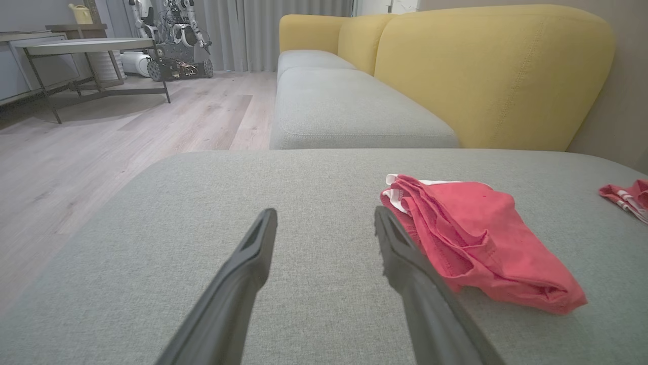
**Question:** Say whether point (x=253, y=32) sits closer to the lens than point (x=352, y=132) does. (Y/N)
**Answer:** N

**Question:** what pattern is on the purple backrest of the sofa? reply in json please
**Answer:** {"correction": "the sofa's backrest isn't purple, it's yellow", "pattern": "none visible, it looks plain"}

**Question:** Camera-to-garment at (x=471, y=232) range? [cm]
**Answer:** 20 cm

**Question:** Between point (x=82, y=266) and point (x=232, y=74), what's closest to the camera?
**Answer:** point (x=82, y=266)

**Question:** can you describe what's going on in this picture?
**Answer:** a gripper with two dark fingers is open over a grey cushioned seat, with a crumpled red cloth lying near it and another bit of red and white cloth at the right edge. behind that there's a sofa with grey seats and a yellow backrest on a light wood floor. a round-topped table, some robotic-looking equipment and grey curtains are in the background.

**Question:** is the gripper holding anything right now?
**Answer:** no, its fingers are open and empty

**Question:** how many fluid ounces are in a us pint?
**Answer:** there are 16 us fluid ounces in a us pint.

